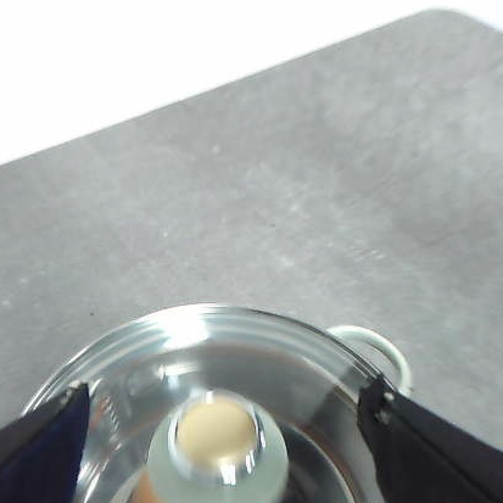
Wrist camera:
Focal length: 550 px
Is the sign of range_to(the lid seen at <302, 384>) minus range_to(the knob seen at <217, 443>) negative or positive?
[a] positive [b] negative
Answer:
[a]
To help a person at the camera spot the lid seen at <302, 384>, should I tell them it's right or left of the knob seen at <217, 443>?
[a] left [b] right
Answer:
[b]
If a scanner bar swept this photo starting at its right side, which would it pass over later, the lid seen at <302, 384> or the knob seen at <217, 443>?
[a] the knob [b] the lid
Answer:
[a]
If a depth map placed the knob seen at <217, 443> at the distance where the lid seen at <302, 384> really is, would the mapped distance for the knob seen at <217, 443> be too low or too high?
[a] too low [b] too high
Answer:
[b]
